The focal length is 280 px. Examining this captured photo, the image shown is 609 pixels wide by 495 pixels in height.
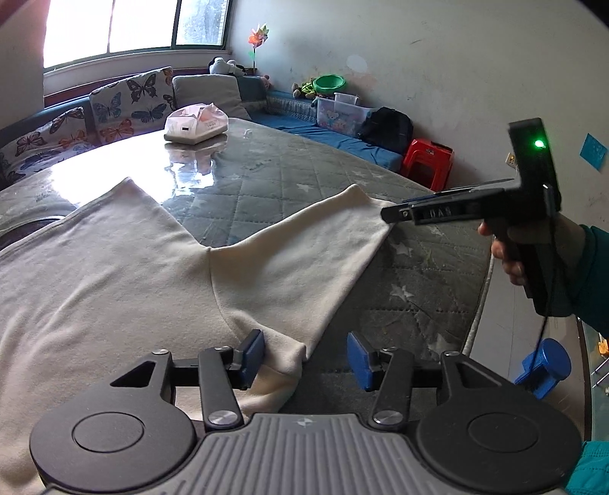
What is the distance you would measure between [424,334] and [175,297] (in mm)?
191

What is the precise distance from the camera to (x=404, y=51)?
5.178 feet

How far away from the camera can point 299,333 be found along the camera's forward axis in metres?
0.182

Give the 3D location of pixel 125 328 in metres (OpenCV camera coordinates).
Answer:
(-0.123, 0.041, 0.161)

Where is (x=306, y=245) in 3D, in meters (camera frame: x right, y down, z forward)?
(0.000, -0.020, 0.258)

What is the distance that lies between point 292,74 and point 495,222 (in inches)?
106.46

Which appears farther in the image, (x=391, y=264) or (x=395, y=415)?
(x=391, y=264)

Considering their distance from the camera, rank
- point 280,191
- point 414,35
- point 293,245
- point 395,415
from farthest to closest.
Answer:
point 414,35 → point 280,191 → point 293,245 → point 395,415

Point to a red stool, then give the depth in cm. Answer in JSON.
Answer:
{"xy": [430, 162], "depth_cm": 165.3}

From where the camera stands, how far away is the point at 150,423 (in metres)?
0.052

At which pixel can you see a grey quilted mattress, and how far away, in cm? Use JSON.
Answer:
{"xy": [289, 183], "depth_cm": 37.8}

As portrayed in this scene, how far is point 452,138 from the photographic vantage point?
67.52 inches

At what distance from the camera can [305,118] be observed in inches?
83.49

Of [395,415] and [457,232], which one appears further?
[457,232]

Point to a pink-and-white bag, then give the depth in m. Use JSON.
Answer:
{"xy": [196, 124], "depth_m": 0.452}

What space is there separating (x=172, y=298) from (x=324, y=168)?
33.8cm

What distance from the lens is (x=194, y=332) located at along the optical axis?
170 millimetres

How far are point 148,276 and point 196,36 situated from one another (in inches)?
130.22

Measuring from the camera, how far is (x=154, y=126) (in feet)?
4.933

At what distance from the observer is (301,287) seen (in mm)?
217
